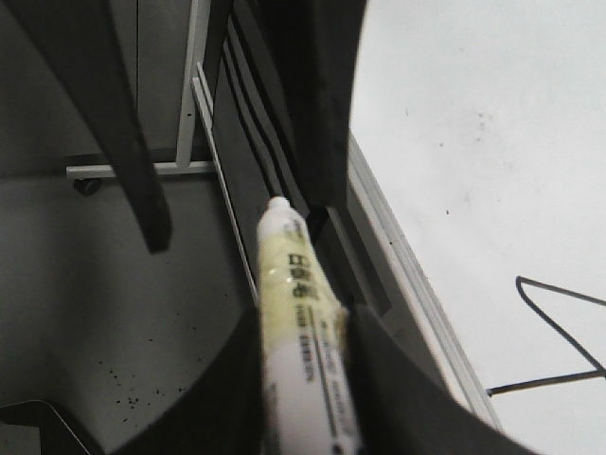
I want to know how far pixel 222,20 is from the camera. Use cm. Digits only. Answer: 76.8
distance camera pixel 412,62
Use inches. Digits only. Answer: 14.8
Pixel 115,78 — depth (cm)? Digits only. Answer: 9.2
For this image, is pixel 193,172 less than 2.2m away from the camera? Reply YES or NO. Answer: YES
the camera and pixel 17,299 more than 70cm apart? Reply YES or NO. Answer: YES
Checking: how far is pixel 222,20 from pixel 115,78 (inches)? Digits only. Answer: 29.3
